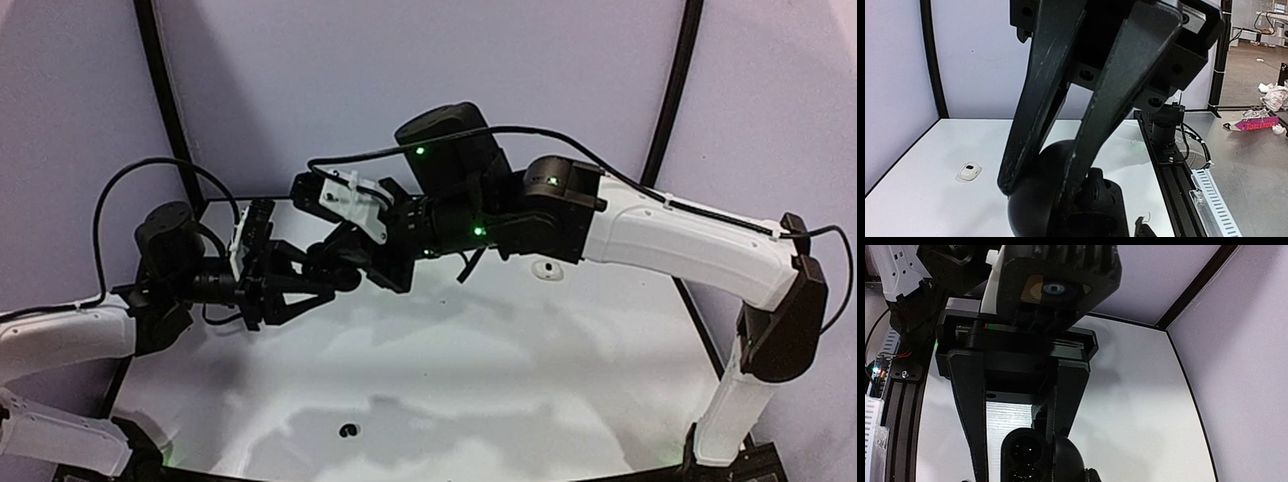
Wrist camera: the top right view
Lateral shift needed to align the end effector with the black charging case at pixel (1091,235)? Centering the tool tip on the black charging case at pixel (1091,235) calls for a sideways translation of 0.2 cm to the left.
Lateral shift needed to align the end effector with the domed lid at pixel (1029,215)? Centering the tool tip on the domed lid at pixel (1029,215) calls for a sideways translation of 2.0 cm to the left.
Along the tool's up/down axis, how far is the domed lid at pixel (1029,215) from the gripper's pointing line? In the end effector frame, the vertical misalignment between the approach axis and the domed lid at pixel (1029,215) is 3.2 cm up.
